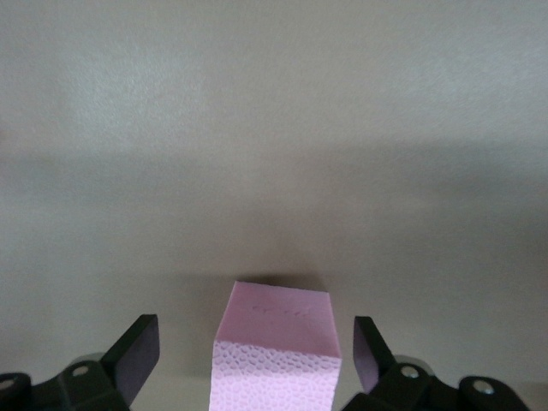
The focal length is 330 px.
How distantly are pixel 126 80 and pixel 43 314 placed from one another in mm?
167

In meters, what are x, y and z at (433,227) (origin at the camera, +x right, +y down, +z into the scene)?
(0.094, 0.011, 0.198)

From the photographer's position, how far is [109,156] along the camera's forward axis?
0.646 feet

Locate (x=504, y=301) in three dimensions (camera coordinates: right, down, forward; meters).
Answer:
(0.144, 0.058, 0.207)

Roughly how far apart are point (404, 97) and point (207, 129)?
0.366ft

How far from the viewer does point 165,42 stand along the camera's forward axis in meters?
0.181

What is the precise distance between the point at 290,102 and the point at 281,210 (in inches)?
2.45

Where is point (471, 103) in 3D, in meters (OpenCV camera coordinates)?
(0.107, -0.058, 0.181)

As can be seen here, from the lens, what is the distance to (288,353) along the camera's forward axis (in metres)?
0.151

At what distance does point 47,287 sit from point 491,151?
289 millimetres

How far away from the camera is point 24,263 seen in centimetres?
21.6

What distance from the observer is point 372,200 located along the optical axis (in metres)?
0.196

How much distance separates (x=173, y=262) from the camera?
0.692 feet

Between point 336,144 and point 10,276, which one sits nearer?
point 336,144

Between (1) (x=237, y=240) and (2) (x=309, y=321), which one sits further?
(1) (x=237, y=240)

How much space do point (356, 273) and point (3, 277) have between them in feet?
0.761

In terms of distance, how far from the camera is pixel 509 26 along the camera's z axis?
0.563 feet

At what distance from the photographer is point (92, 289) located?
0.716 ft

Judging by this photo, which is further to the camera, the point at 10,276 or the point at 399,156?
the point at 10,276

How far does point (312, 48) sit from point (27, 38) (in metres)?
0.158

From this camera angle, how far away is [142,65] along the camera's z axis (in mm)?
184
